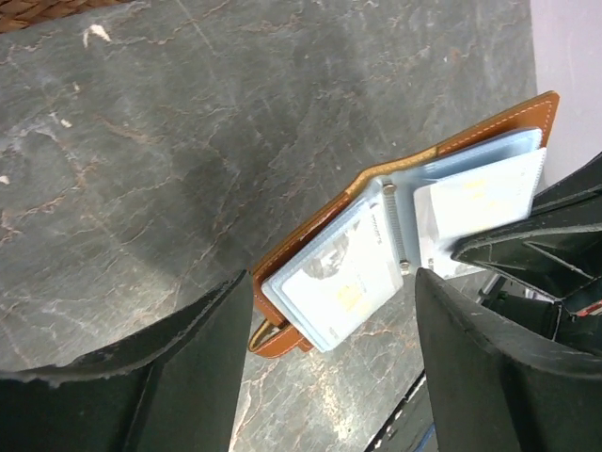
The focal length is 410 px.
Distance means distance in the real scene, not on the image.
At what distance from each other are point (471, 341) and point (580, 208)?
0.146 metres

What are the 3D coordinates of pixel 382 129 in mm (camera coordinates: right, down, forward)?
(65, -76, 317)

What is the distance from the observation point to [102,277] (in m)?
0.186

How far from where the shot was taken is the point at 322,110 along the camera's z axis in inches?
10.68

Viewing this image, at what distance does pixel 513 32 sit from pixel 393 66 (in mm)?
289

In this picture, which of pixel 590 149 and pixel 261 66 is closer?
pixel 261 66

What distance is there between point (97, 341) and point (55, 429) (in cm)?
14.9

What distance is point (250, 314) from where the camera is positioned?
143 mm

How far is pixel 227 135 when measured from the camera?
0.224 metres

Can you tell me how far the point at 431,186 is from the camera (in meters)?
0.163

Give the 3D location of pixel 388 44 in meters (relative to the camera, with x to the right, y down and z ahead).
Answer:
(0.069, -0.143, 0.316)

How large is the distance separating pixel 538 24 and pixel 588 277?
1.705 feet

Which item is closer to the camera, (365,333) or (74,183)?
(74,183)

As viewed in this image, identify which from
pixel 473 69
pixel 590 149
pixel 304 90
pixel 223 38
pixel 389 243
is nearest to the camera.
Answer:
pixel 389 243

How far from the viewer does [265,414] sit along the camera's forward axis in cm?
25.3

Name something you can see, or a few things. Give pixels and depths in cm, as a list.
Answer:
- pale credit card (484, 194): 17.2 cm

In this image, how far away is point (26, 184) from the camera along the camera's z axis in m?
0.166

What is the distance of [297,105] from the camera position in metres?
0.256
